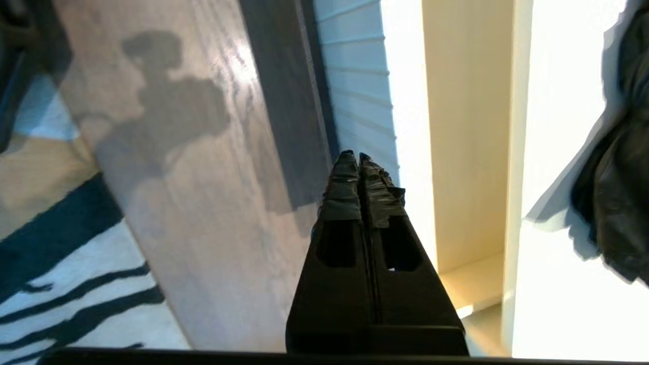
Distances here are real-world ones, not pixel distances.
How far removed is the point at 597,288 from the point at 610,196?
0.17 m

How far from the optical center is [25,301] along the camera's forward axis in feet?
1.96

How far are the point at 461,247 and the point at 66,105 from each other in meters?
0.63

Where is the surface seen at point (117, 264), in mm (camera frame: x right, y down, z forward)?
(-391, 155, 622)

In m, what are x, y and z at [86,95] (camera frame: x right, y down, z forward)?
(-0.380, -0.139, 0.526)

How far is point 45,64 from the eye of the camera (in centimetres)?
49.9

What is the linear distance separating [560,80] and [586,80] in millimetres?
25

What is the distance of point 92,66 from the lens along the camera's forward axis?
1.692 ft

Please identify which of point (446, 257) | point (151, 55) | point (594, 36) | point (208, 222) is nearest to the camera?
point (594, 36)

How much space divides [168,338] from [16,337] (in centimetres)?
25.9

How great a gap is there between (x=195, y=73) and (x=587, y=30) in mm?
525

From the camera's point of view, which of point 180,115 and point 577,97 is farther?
point 180,115

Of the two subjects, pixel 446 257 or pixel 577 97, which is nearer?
pixel 577 97

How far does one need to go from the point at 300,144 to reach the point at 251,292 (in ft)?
1.14

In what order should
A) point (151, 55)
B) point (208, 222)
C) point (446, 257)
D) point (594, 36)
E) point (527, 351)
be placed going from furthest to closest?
point (208, 222) → point (151, 55) → point (446, 257) → point (527, 351) → point (594, 36)

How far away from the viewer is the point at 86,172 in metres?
0.56

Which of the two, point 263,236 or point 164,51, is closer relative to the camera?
point 164,51

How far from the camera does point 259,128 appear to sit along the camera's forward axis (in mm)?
615

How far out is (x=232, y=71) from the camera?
22.50 inches

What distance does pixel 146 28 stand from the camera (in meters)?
0.52

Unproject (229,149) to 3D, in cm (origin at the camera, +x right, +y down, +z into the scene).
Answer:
(-17.5, -6.0, 61.4)

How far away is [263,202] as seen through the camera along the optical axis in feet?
2.18

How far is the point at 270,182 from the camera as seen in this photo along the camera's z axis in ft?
2.15
